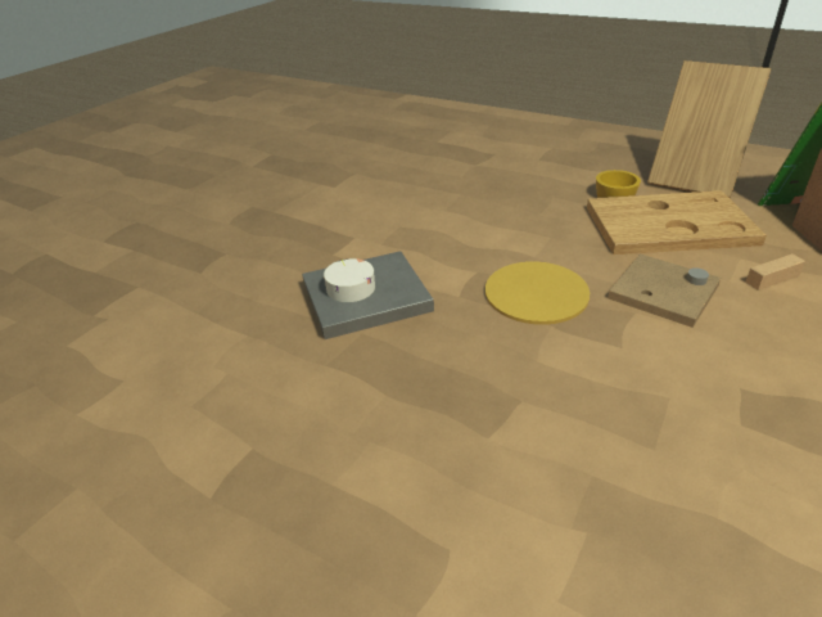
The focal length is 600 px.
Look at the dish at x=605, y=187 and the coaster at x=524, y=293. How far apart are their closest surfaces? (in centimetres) 15.5 centimetres
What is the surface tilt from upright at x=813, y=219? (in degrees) 0°
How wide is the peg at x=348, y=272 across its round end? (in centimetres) 4.6 centimetres
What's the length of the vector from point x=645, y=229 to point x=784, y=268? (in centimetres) 13.3 centimetres
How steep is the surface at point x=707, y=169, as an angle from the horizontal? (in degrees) 56°
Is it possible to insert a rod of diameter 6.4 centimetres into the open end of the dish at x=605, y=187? no
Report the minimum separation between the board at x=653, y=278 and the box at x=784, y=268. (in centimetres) 2.6 centimetres
